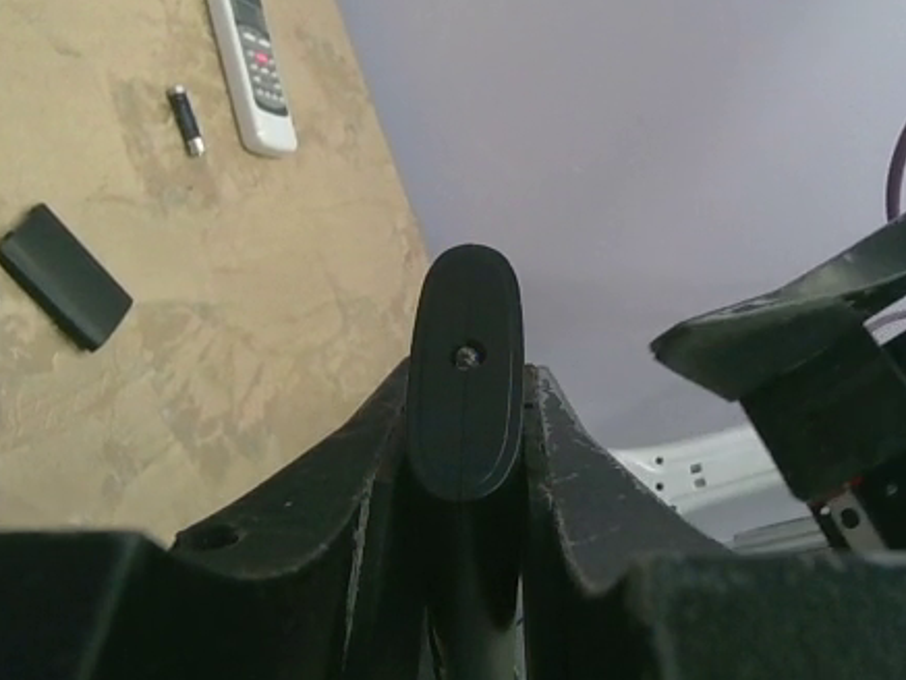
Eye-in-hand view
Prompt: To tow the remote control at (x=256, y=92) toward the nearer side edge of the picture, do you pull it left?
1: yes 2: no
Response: 1

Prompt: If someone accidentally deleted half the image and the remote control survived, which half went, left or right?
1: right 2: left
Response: 1

